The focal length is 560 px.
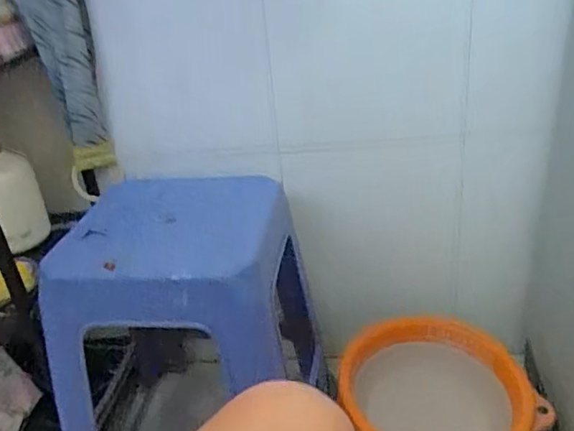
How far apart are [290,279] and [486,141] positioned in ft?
1.142

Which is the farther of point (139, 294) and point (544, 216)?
point (544, 216)

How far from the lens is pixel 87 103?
76.8cm

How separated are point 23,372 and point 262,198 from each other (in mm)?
484

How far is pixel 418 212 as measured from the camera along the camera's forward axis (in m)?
0.941

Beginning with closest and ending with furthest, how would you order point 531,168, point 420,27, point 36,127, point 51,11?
1. point 420,27
2. point 51,11
3. point 36,127
4. point 531,168

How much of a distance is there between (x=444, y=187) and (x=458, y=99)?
20.2 centimetres

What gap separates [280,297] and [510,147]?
401mm

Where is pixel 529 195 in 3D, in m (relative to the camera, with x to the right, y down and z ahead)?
(0.377, -0.031, 0.864)

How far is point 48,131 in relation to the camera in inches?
30.51

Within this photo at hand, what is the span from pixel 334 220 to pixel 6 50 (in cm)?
61.4

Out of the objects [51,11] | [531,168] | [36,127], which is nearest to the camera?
[51,11]

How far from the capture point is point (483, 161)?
0.841 m

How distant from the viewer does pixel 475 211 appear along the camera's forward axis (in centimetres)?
90.1

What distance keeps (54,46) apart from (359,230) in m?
0.579

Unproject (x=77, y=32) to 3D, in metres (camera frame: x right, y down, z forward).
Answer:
(-0.257, -0.225, 0.695)

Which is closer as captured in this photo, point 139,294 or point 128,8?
point 139,294

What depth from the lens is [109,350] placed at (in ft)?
3.406

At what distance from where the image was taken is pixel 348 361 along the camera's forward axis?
0.805 meters

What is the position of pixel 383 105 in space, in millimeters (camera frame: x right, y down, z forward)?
(139, -158, 806)

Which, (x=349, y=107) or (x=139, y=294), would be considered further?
(x=349, y=107)

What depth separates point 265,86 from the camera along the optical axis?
0.814m

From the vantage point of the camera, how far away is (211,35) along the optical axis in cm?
78.7
